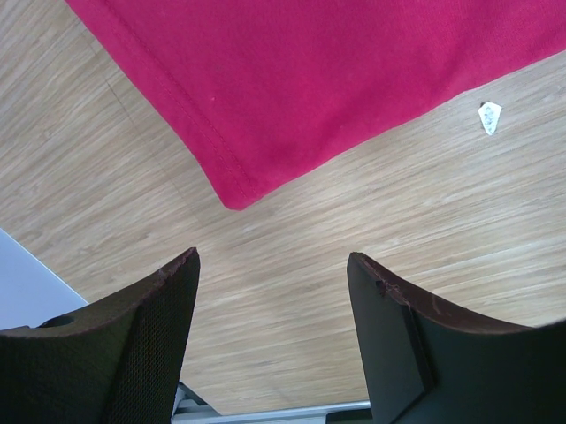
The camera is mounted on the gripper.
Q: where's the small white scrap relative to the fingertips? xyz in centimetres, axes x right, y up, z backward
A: (9.9, 6.6, -1.1)
